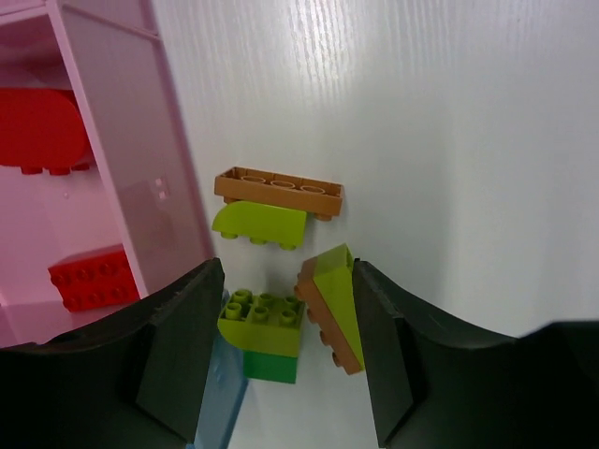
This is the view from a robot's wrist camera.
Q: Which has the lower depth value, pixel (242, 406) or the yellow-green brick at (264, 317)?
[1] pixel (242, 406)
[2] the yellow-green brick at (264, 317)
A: 2
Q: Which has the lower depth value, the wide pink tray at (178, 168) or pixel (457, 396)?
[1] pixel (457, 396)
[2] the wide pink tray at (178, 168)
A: 1
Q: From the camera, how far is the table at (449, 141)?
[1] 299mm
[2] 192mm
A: 2
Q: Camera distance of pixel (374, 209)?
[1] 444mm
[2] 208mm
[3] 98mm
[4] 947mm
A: 2
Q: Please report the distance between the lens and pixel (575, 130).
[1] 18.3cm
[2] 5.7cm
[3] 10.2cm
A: 1
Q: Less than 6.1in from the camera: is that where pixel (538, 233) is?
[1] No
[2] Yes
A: 1
